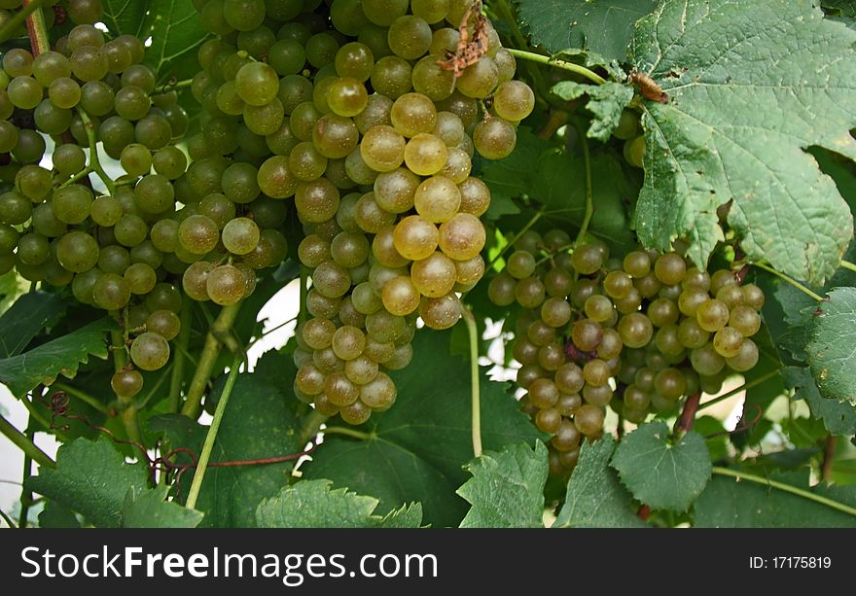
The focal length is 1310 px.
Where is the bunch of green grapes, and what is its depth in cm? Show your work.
Pixel: (619, 333)
Edge pixels: (516, 337), (759, 328)
Apparent span = √((759 − 516)² + (337 − 328)²) = 243 px
Actual span ≈ 10.6 cm
Distance = focal length × actual span ÷ apparent span = 1310 × 10.6 ÷ 243 = 57.1 cm
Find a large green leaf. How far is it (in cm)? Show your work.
Pixel: (423, 436)
Edge pixels: (338, 486), (503, 383)
Apparent span = √((503 − 338)² + (486 − 383)²) = 195 px
Actual span ≈ 8.6 cm
Distance = focal length × actual span ÷ apparent span = 1310 × 8.6 ÷ 195 = 57.8 cm
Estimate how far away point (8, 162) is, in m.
0.532
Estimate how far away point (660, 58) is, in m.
0.500
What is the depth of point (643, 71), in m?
0.500
